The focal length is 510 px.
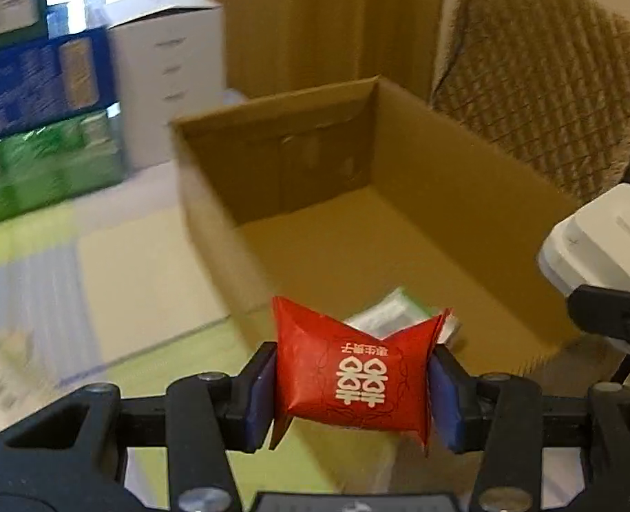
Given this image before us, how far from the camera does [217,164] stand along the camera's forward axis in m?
0.455

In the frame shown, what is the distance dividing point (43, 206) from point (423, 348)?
20.54 inches

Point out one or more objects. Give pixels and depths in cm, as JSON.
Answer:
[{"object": "open cardboard box", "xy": [298, 122], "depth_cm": 46.8}, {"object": "red candy packet", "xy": [357, 376], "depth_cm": 13.6}, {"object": "green packet", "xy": [391, 311], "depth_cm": 38.5}]

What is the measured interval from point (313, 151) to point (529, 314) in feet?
0.834

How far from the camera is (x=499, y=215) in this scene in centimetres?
39.5

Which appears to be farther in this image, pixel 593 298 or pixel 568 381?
pixel 568 381

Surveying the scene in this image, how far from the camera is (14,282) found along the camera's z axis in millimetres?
442

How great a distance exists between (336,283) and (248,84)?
0.491 metres

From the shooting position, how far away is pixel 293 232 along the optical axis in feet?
1.655

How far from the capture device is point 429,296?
43.9cm

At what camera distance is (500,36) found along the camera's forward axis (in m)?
0.779

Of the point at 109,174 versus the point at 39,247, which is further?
the point at 109,174

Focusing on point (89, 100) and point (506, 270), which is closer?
point (506, 270)

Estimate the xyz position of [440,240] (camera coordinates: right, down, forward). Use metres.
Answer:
(0.120, -0.015, 0.484)

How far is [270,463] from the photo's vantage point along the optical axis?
319mm

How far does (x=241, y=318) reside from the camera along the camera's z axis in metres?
0.368

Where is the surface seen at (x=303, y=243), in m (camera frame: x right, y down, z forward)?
(-0.011, -0.012, 0.493)

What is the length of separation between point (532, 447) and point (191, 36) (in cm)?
56.3
